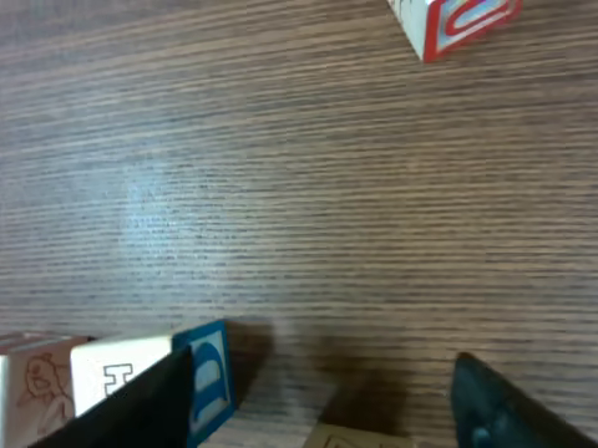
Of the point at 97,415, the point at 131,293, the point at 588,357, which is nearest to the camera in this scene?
the point at 97,415

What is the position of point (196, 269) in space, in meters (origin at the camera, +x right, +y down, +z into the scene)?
(-0.033, 0.015, 0.135)

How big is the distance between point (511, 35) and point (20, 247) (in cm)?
18.3

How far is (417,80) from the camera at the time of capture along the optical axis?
0.399 feet

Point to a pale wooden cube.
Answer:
(356, 438)

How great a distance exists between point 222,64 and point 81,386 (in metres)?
0.11

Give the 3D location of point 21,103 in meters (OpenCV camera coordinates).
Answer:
(-0.107, -0.047, 0.162)

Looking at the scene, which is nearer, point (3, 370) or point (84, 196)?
point (3, 370)

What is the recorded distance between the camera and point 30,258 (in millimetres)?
154

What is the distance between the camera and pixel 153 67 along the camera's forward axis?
147 millimetres

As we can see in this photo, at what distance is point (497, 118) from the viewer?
0.11m

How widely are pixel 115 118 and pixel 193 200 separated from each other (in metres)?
0.04

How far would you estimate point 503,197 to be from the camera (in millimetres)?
112

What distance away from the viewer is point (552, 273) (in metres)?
0.11

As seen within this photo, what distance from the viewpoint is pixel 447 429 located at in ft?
0.36

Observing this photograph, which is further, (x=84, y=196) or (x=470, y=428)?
(x=84, y=196)

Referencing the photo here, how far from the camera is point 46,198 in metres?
0.15

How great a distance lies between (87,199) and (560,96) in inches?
6.20
